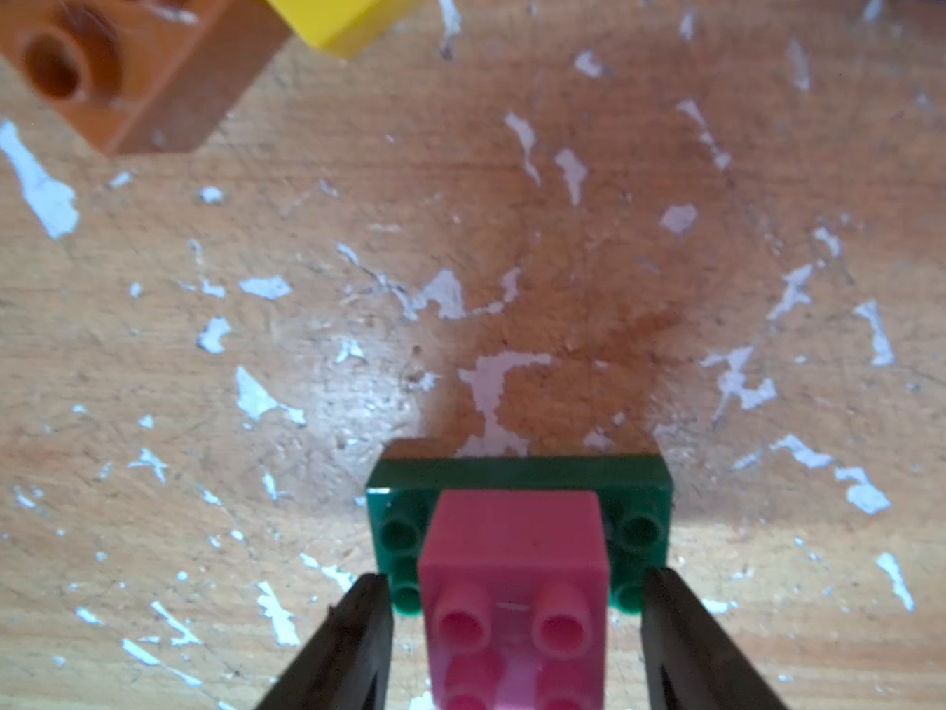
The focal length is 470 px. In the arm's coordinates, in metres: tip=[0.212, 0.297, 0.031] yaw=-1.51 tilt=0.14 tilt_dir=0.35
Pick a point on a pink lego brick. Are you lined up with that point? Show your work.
Pink lego brick: at (516, 647)
Going straight down, the gripper lands at: (518, 596)
Offset right in the picture ≈ -0.001 m
Offset up in the picture ≈ 0.006 m (measured parallel to the ground, though from here the point appears below the landing spot)
Picture right, in the arm's axes = (cos(yaw), sin(yaw)) = (cos(-1.51), sin(-1.51)) = (0.061, -0.998)
Picture up, in the arm's axes = (-sin(yaw), cos(yaw)) = (0.998, 0.061)
Move = offset right * picture right + offset up * picture up = -0.001 * (0.061, -0.998) + 0.006 * (0.998, 0.061) = (0.006, 0.001) m
Goal = tip + move = (0.212, 0.297) + (0.006, 0.001) = (0.218, 0.298) m
Length of the move = sqrt(0.006^2 + 0.001^2) = 0.006 m
Lined up (within 0.02 m)? 0.006 < 0.02, so yes
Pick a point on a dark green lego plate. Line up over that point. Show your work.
Dark green lego plate: at (516, 475)
Going straight down, the gripper lands at: (518, 596)
Offset right in the picture ≈ -0.002 m
Offset up in the picture ≈ 0.019 m
Picture right, in the arm's axes = (cos(yaw), sin(yaw)) = (cos(-1.51), sin(-1.51)) = (0.061, -0.998)
Picture up, in the arm's axes = (-sin(yaw), cos(yaw)) = (0.998, 0.061)
Move = offset right * picture right + offset up * picture up = -0.002 * (0.061, -0.998) + 0.019 * (0.998, 0.061) = (0.019, 0.003) m
Goal = tip + move = (0.212, 0.297) + (0.019, 0.003) = (0.231, 0.300) m
Length of the move = sqrt(0.019^2 + 0.003^2) = 0.019 m
Lined up to begin with (within 0.02 m)? 0.019 < 0.02, so yes
